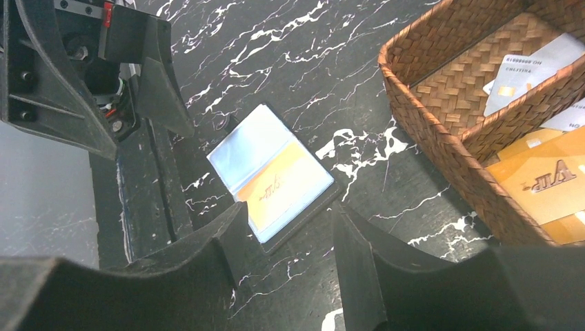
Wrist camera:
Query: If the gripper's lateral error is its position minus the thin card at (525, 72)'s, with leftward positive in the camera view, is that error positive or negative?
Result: positive
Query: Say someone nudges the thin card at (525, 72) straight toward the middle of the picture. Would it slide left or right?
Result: left
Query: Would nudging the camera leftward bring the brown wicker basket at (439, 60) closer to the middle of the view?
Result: no
